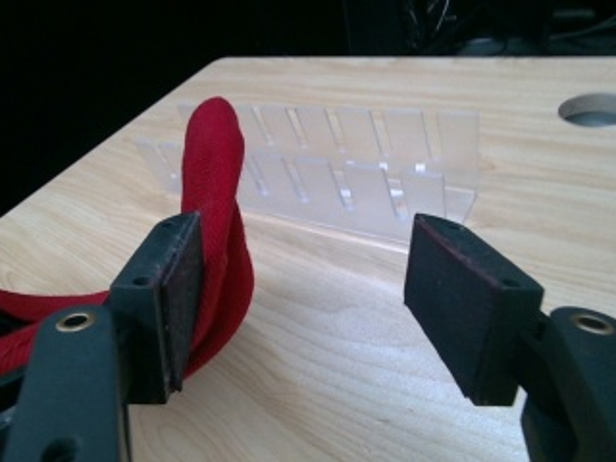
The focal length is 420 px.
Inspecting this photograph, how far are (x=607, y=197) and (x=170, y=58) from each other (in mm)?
967

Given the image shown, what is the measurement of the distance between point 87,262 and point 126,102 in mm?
670

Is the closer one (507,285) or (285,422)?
(507,285)

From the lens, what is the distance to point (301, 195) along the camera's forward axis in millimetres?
319

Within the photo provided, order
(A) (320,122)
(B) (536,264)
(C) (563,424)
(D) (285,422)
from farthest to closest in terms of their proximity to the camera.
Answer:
(A) (320,122) > (B) (536,264) > (D) (285,422) > (C) (563,424)

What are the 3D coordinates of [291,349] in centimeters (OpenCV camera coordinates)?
(-1.1, 7.4, 26.1)

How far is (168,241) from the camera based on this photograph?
8.2 cm

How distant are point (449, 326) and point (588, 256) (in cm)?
21.9

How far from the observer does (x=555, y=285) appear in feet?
0.818

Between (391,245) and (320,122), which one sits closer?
(391,245)

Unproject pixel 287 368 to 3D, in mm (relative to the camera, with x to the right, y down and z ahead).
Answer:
(-13, 83, 252)

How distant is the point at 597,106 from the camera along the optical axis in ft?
1.165

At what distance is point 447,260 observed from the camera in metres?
0.086

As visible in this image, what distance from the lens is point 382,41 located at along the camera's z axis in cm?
161.3

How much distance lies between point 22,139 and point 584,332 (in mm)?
949

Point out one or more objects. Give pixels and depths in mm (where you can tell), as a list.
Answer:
- cloth [216,193]: 140 mm
- clear plastic slotted rack [328,164]

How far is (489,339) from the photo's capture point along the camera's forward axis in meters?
0.074

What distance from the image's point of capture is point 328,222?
32.5cm
